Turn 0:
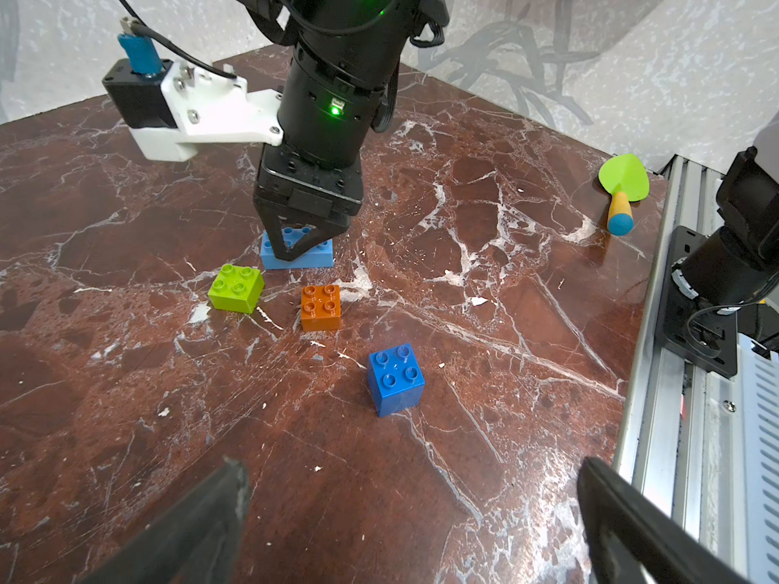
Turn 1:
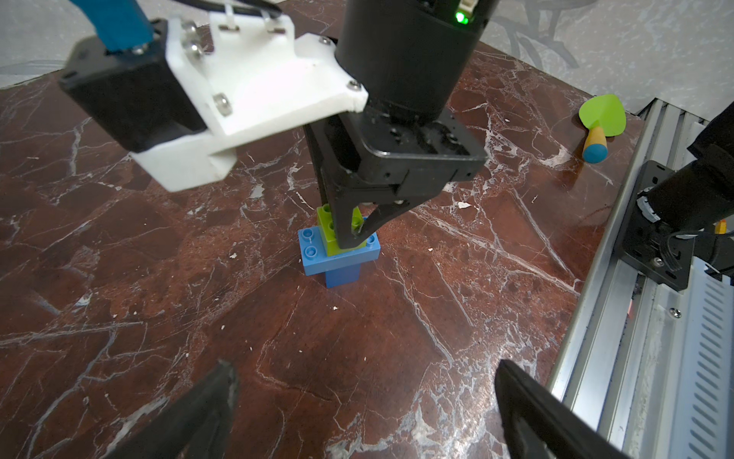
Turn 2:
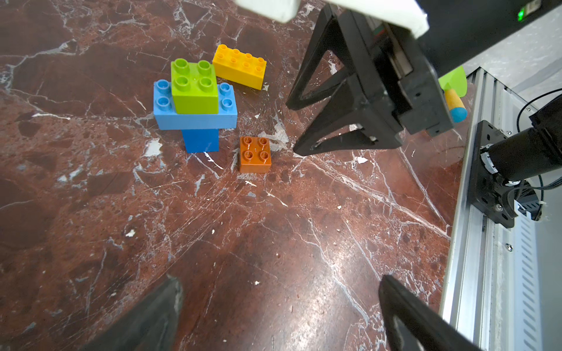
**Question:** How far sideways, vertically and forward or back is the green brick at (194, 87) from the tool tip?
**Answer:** Left: 64 mm, up: 76 mm, forward: 96 mm.

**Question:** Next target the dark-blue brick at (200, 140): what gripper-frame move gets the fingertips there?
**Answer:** Left: 78 mm, up: 28 mm, forward: 125 mm.

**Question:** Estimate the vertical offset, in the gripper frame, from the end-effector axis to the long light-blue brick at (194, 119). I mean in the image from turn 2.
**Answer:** Up: 52 mm.

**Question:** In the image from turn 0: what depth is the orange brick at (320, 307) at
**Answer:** ~275 mm.

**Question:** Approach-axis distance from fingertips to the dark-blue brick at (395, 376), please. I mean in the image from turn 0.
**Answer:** ~113 mm.

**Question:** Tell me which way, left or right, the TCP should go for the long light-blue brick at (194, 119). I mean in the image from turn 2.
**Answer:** Left.

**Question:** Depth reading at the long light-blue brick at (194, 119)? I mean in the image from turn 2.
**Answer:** ~165 mm.

